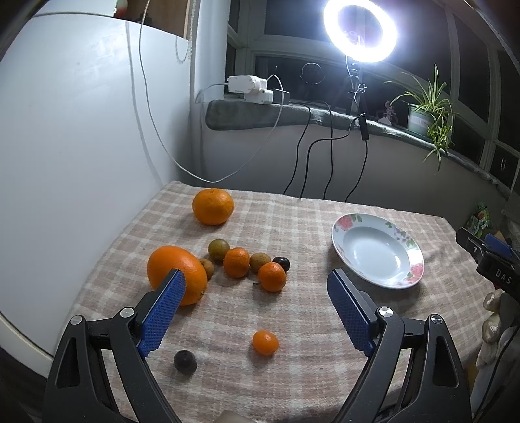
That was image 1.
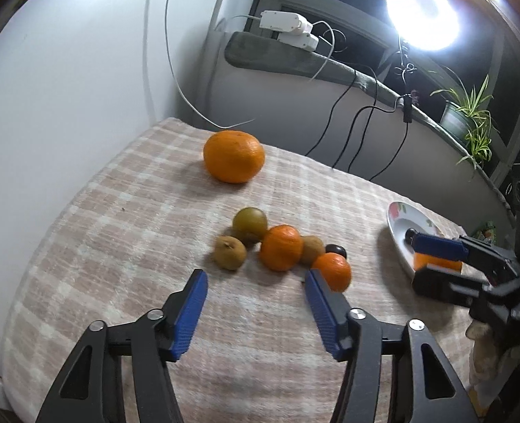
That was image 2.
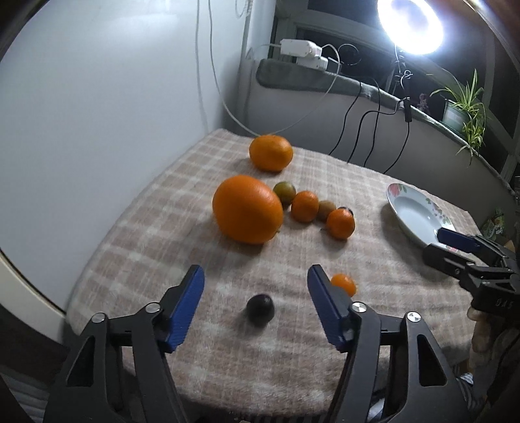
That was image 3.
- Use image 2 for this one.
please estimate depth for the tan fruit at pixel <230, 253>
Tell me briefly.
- Depth: 0.160 m.
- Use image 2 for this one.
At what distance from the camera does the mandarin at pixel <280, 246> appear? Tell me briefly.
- About 0.164 m from the camera.
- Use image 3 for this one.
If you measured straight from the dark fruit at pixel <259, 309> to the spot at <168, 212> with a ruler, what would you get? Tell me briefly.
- About 0.162 m, straight-line.
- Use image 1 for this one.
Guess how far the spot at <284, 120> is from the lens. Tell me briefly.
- About 0.486 m from the camera.
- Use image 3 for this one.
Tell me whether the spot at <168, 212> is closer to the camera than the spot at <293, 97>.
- yes
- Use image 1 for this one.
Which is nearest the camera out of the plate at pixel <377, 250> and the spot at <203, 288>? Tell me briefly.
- Closer: the spot at <203, 288>
